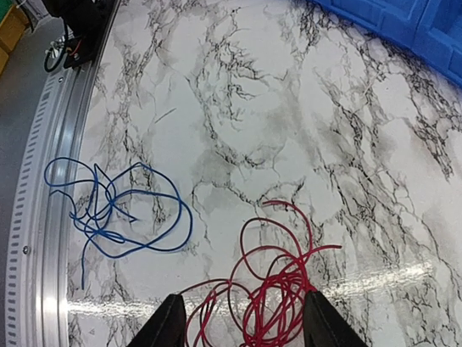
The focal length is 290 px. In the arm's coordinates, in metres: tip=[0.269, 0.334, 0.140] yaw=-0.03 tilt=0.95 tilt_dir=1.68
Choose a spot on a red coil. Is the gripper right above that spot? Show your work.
Red coil: pixel (267, 329)
Spot straight below the gripper: (277, 303)
Error right in the picture ≈ -0.008 m
Error up in the picture ≈ -0.020 m
Picture right, in the arm's axes = (cos(yaw), sin(yaw)) = (cos(-0.03), sin(-0.03)) = (1.000, -0.030)
Picture up, in the arm's axes = (-sin(yaw), cos(yaw)) = (0.030, 1.000)
Move = error right * picture right + error up * picture up = -0.008 * (1.000, -0.030) + (-0.020) * (0.030, 1.000) = (-0.009, -0.020) m
Goal = tip + move = (0.269, 0.334) + (-0.009, -0.020) = (0.260, 0.314) m
Length of the move = sqrt((-0.009)^2 + (-0.020)^2) = 0.022 m
Lined up (within 0.02 m)? 0.022 >= 0.02, so no
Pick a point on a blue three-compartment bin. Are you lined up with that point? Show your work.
Blue three-compartment bin: pixel (431, 15)
Spot straight below the gripper: (277, 303)
Error right in the picture ≈ 0.171 m
Error up in the picture ≈ 0.217 m
Picture right, in the arm's axes = (cos(yaw), sin(yaw)) = (cos(-0.03), sin(-0.03)) = (1.000, -0.030)
Picture up, in the arm's axes = (-sin(yaw), cos(yaw)) = (0.030, 1.000)
Move = error right * picture right + error up * picture up = 0.171 * (1.000, -0.030) + 0.217 * (0.030, 1.000) = (0.178, 0.212) m
Goal = tip + move = (0.269, 0.334) + (0.178, 0.212) = (0.447, 0.546) m
Length of the move = sqrt(0.178^2 + 0.212^2) = 0.277 m
Lined up (within 0.02 m)? 0.277 >= 0.02, so no
